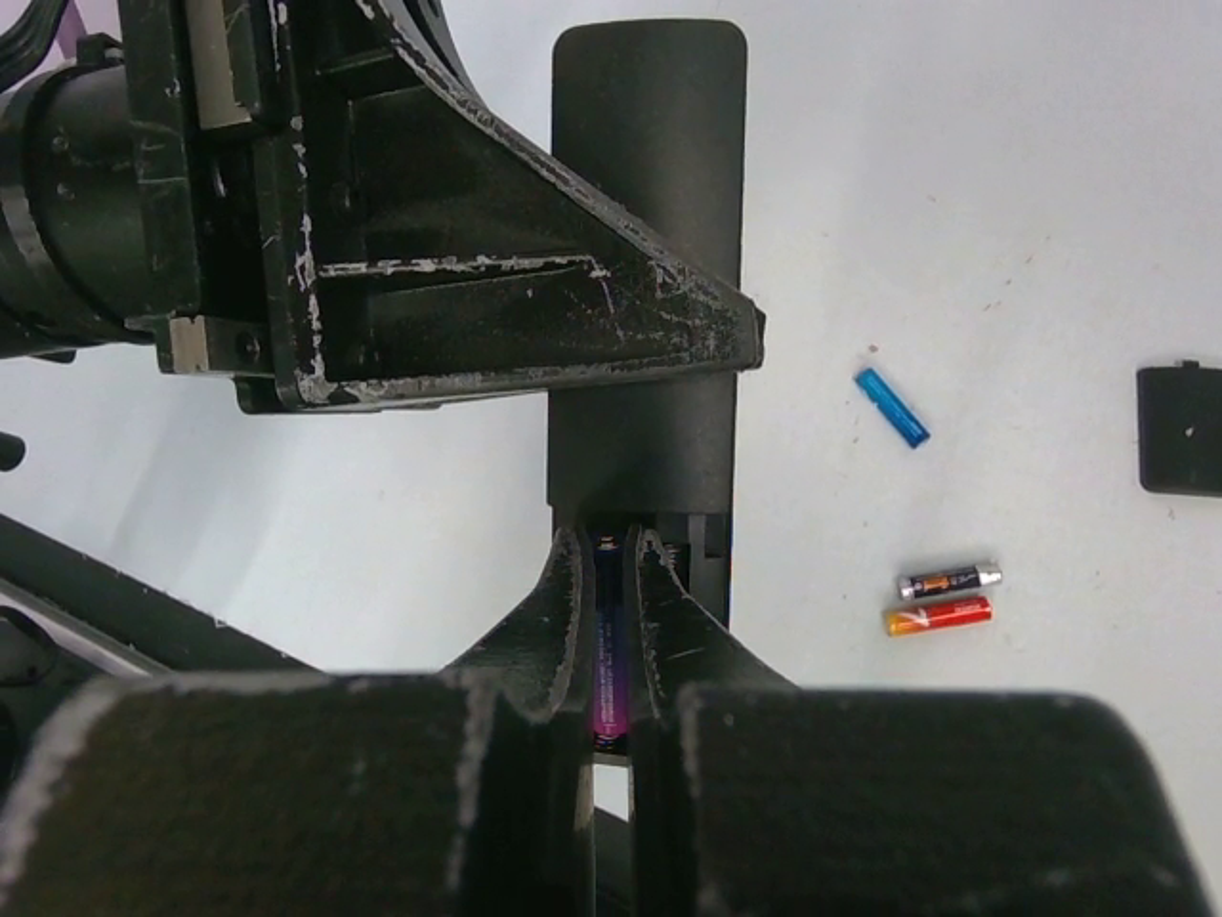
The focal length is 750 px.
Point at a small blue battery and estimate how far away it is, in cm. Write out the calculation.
Location: (892, 407)
Opposite edges: (860, 371), (921, 441)
Span in pixels = sqrt((921 - 860)**2 + (441 - 371)**2) = 93 px
Actual span ~ 4.3 cm
Distance = focal length * actual span / span in pixels = 750 * 4.3 / 93 = 34.7 cm
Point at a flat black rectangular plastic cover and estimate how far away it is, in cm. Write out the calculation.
Location: (1180, 430)
Opposite edges: (1179, 365), (1179, 493)
Span in pixels = 493 - 365 = 128 px
Actual span ~ 5.7 cm
Distance = focal length * actual span / span in pixels = 750 * 5.7 / 128 = 33.4 cm
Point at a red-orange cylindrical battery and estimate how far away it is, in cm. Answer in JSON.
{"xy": [938, 616], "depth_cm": 31.8}
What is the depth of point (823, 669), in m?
0.333
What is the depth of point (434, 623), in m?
0.379
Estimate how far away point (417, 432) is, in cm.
40.8
